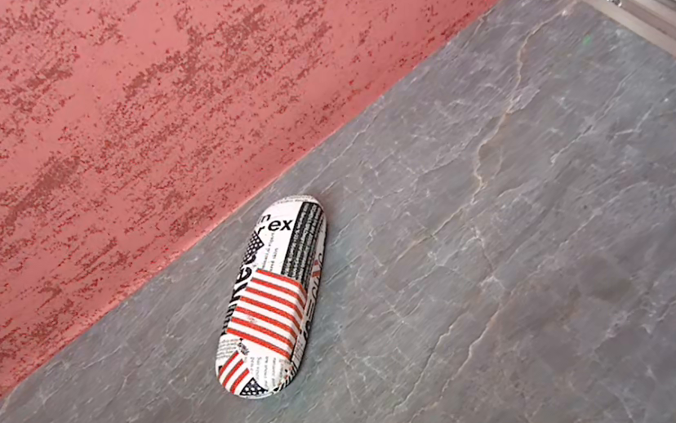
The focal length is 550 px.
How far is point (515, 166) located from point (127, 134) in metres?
0.343

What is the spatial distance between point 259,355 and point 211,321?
12.0 cm

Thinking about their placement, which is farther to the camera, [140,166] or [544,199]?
[140,166]

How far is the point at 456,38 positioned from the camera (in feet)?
1.691

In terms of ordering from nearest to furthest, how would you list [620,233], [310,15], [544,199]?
[620,233] < [544,199] < [310,15]

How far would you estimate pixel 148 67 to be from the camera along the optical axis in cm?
49.7

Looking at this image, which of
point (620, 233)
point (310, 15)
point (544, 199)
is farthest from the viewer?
point (310, 15)

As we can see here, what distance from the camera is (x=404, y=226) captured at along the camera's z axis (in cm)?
40.9

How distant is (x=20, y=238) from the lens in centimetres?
55.5

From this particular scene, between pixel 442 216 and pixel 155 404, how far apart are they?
27.7cm

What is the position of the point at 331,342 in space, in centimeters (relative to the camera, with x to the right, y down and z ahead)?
(-0.4, 8.8, 38.3)

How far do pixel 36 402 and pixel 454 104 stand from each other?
19.49 inches

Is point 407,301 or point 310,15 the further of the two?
point 310,15

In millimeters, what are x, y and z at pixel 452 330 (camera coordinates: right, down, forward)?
(72, 69, 330)

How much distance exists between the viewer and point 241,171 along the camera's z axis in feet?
1.866

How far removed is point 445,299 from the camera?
348 millimetres

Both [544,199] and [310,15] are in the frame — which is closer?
[544,199]

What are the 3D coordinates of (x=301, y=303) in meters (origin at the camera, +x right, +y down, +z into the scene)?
(-0.025, 0.064, 0.396)

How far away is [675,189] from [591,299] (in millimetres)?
77

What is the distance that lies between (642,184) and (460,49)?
233 millimetres

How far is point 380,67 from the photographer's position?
544 mm

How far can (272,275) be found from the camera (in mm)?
406

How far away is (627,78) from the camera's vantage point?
37.0 cm
